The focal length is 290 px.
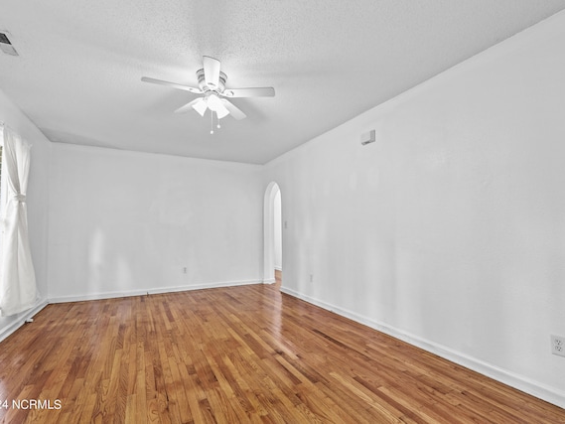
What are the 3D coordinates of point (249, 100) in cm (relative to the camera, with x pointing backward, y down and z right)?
(-319, -122, -35)

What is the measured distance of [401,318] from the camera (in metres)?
2.99

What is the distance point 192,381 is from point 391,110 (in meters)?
3.21

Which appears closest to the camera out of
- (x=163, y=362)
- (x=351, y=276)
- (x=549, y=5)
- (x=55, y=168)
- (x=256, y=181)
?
(x=549, y=5)

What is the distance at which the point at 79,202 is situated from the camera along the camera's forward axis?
4948 mm

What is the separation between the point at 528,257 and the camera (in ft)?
6.60

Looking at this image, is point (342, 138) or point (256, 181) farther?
point (256, 181)

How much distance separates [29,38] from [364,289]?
3.85 metres

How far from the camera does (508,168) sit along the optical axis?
2.14m

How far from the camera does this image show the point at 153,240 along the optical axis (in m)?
5.41

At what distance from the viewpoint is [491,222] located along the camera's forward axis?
224cm

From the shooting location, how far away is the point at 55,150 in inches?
190

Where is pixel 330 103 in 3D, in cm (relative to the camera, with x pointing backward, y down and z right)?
(-330, -124, 55)

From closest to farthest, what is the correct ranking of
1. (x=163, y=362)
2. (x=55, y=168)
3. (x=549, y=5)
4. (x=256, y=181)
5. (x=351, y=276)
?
1. (x=549, y=5)
2. (x=163, y=362)
3. (x=351, y=276)
4. (x=55, y=168)
5. (x=256, y=181)

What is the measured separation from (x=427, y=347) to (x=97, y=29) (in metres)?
3.72

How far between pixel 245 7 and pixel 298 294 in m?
4.11

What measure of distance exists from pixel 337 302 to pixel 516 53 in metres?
3.23

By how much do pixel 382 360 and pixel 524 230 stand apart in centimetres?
152

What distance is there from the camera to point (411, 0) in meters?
1.78

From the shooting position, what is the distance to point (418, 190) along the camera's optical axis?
2.85m

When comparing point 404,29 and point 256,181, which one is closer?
point 404,29

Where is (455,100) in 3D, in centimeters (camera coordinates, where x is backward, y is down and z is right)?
(-253, -99, 153)

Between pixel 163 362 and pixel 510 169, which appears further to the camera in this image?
pixel 163 362
